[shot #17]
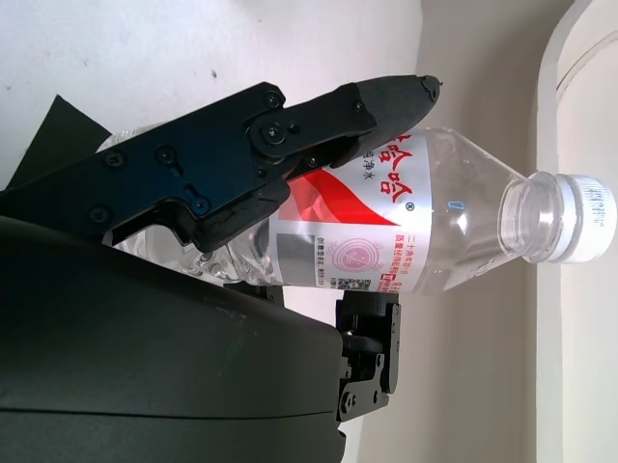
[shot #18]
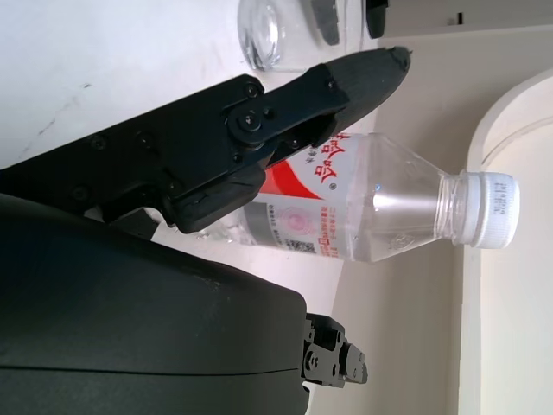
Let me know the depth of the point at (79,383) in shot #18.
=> It's about 5.0 cm away.
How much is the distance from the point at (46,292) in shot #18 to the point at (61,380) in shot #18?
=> Best guess: 1.3 cm.
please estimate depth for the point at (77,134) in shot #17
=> The camera is 15.0 cm from the point at (77,134) in shot #17.
